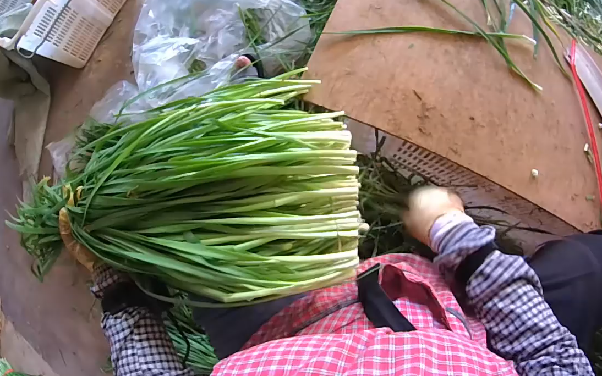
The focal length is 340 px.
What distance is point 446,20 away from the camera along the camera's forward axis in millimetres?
449

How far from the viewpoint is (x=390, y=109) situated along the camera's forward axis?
1.493ft

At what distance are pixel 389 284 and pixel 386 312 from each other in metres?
0.087

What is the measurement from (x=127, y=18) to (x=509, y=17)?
1180 mm

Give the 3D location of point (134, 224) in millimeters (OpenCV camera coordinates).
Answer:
(-190, 38, 350)

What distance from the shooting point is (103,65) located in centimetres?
101.1

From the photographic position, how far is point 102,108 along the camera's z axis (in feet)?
2.845

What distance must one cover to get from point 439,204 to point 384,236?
0.261 m

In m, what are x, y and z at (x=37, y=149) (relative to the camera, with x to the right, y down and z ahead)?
(-1.004, -0.175, 0.995)

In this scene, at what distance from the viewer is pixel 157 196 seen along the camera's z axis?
1.073 feet

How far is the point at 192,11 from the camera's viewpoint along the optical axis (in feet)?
3.107

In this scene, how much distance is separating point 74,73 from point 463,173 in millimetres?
1302

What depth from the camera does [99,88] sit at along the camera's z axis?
100.8cm

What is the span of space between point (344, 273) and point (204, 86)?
68.6cm

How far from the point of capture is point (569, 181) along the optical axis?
1.369 ft

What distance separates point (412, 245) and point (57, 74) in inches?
53.72

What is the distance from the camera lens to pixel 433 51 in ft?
1.480

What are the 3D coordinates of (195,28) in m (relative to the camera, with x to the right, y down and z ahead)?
(-0.334, -0.514, 0.952)
